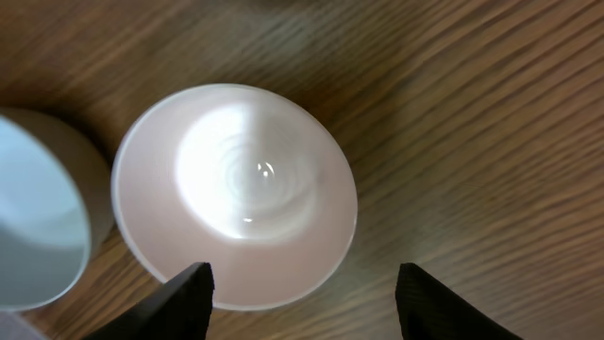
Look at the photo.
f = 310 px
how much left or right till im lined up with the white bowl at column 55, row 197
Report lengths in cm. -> Looks like 16.7 cm left.
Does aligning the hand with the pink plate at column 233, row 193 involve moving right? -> Nope.
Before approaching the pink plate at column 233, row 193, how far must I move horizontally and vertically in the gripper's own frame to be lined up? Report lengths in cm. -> The gripper should go 4.3 cm left and 2.5 cm down.
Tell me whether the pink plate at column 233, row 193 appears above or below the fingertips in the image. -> The pink plate at column 233, row 193 appears above the fingertips in the image.
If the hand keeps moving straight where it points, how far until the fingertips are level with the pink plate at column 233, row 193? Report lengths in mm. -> Estimated 100 mm.
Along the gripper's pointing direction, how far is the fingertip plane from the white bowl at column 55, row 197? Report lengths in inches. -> 4.2 in more.
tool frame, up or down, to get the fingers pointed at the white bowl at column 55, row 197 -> For pointing at the white bowl at column 55, row 197, the required vertical shift in the gripper frame is down.
